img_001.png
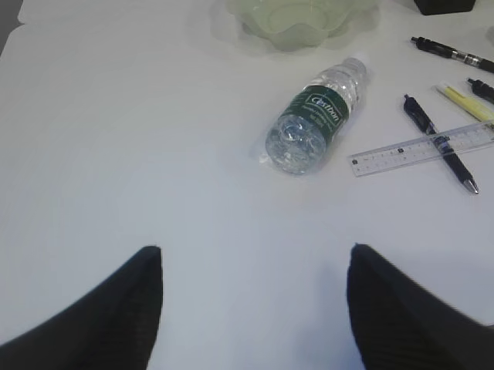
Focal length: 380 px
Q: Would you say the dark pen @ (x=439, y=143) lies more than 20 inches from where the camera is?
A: No.
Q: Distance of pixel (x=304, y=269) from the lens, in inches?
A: The photo places pixel (x=304, y=269) at a depth of 13.7 inches.
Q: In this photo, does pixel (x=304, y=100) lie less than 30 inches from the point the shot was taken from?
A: Yes.
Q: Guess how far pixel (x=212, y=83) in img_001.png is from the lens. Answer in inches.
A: Seen from the camera, pixel (x=212, y=83) in img_001.png lies at a depth of 20.2 inches.
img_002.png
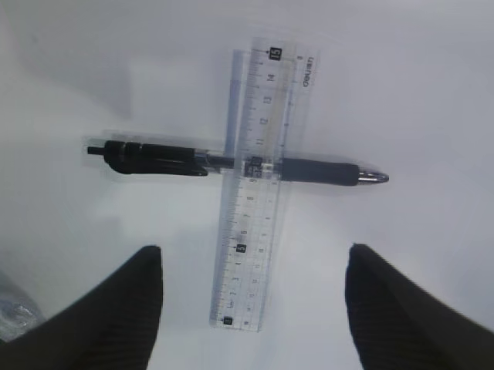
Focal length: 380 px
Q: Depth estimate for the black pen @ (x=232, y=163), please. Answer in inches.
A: From the lens, the black pen @ (x=232, y=163) is about 7.3 inches away.
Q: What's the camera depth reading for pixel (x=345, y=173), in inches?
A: Measured from the camera, pixel (x=345, y=173) is 7.3 inches away.
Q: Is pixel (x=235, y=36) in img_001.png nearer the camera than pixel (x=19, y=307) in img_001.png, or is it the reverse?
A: Comparing pixel (x=235, y=36) in img_001.png and pixel (x=19, y=307) in img_001.png, the smaller distance from the camera belongs to pixel (x=19, y=307) in img_001.png.
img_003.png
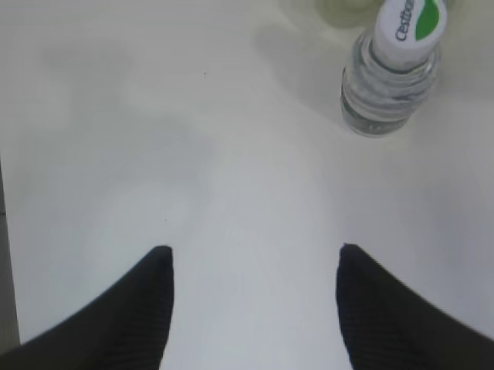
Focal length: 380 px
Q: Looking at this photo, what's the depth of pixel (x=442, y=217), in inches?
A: Pixel (x=442, y=217) appears at a camera distance of 13.2 inches.
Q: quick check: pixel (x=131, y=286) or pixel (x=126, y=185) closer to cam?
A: Out of pixel (x=131, y=286) and pixel (x=126, y=185), closest to the camera is pixel (x=131, y=286).
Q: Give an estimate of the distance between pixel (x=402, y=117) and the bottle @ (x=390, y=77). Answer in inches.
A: A string stretched from pixel (x=402, y=117) to the bottle @ (x=390, y=77) would measure 2.4 inches.
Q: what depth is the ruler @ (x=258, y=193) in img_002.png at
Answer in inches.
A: Relative to the camera, the ruler @ (x=258, y=193) in img_002.png sits at a depth of 7.6 inches.
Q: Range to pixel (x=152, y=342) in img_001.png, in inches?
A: The range from the camera to pixel (x=152, y=342) in img_001.png is 4.3 inches.
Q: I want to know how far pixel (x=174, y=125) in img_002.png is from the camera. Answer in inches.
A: From where the picture was taken, pixel (x=174, y=125) in img_002.png is about 7.3 inches away.
